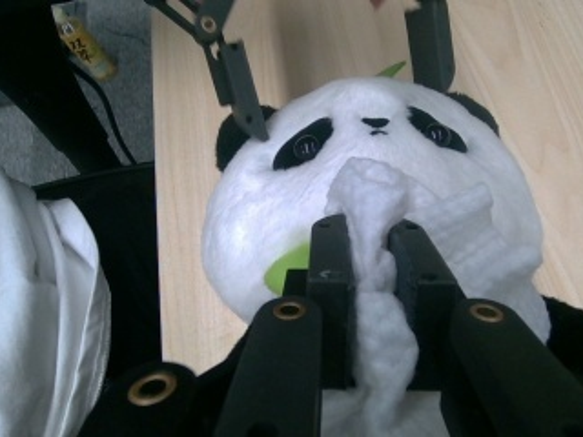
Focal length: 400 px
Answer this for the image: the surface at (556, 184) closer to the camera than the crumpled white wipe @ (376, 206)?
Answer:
nope
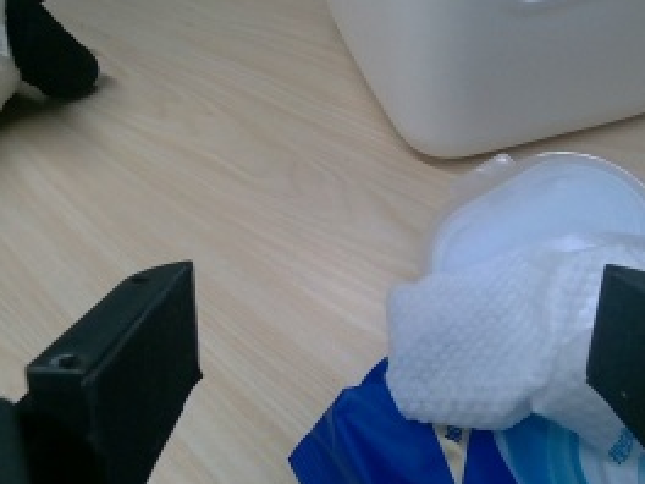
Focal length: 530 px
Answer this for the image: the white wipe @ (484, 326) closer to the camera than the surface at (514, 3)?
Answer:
yep
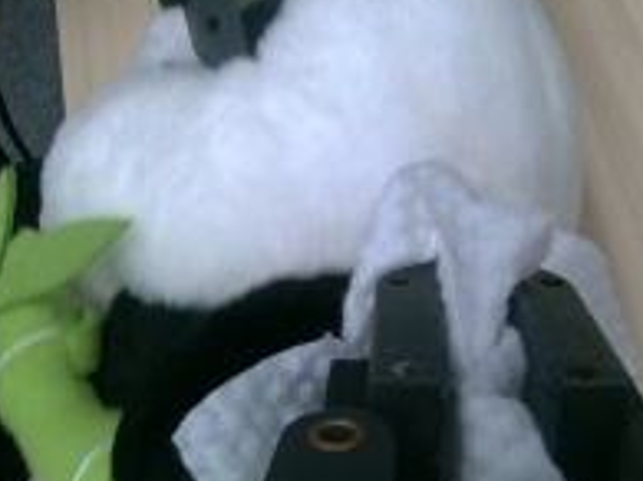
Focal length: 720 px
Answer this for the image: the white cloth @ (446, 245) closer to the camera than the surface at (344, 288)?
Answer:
yep
